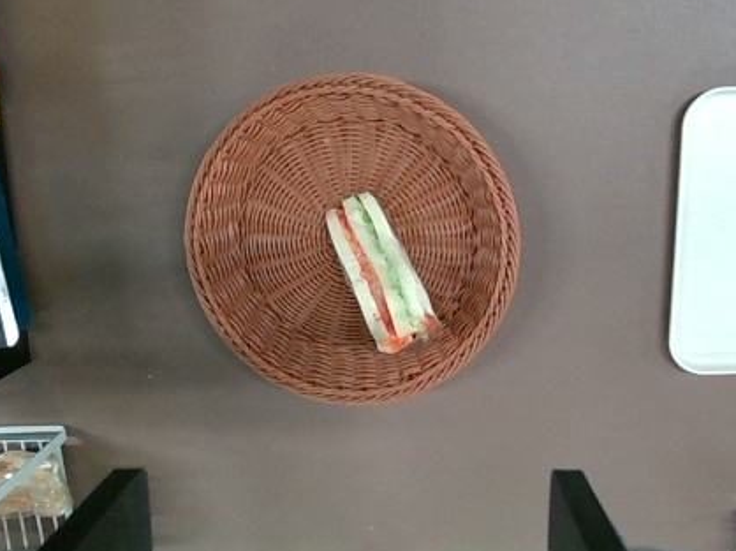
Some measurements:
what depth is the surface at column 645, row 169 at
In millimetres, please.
603 millimetres

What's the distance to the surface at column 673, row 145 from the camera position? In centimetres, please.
59.4 centimetres

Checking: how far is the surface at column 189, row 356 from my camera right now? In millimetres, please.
704 millimetres

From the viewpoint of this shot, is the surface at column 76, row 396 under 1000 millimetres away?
Yes

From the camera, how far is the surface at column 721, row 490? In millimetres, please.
671 millimetres

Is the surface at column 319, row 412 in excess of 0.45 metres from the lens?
Yes

